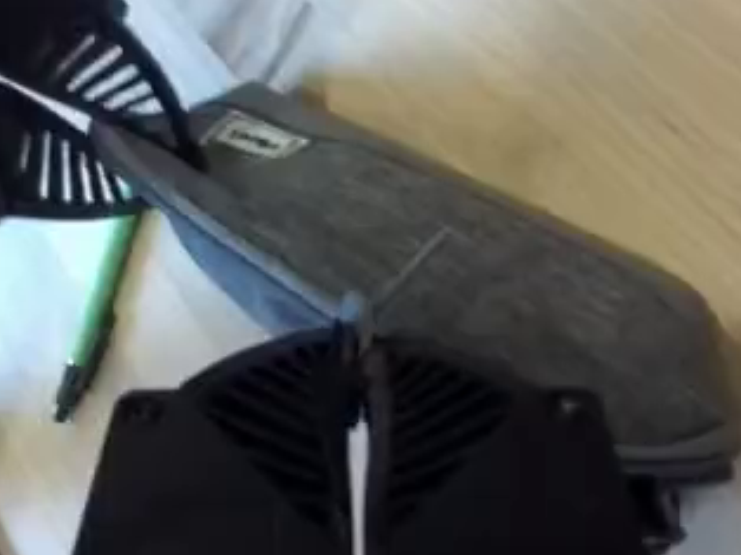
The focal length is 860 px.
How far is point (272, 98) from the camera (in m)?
0.338
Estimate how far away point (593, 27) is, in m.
0.289
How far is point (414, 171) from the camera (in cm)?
28.8
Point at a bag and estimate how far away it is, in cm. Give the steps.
Pixel: (532, 301)
Edge pixels: (95, 125), (739, 426)
Span in the image = √((739 - 95)² + (426 - 125)²) = 711 px
Physical span ≈ 21.4 cm
Depth = focal length × physical span / span in the image = 860 × 21.4 / 711 = 25.9 cm
